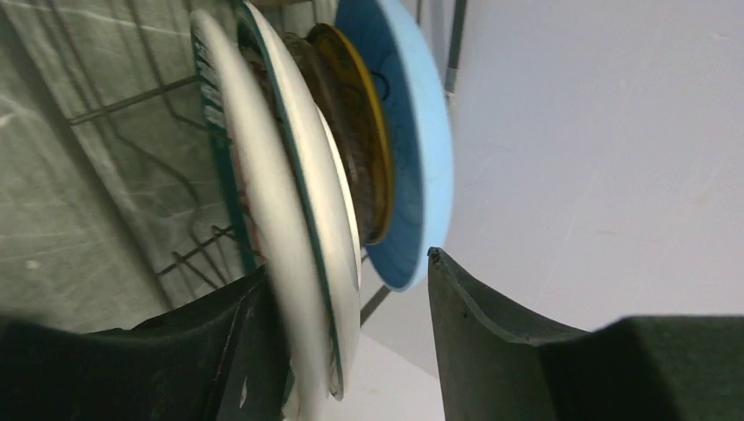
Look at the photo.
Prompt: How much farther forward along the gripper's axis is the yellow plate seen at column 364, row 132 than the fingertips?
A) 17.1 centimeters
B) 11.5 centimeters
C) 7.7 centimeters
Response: C)

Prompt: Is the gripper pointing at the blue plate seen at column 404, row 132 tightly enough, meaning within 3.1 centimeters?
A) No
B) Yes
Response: B)

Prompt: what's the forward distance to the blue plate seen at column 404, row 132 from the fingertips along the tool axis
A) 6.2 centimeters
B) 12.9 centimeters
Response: A)

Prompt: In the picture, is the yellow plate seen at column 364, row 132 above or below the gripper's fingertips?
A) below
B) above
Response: B)

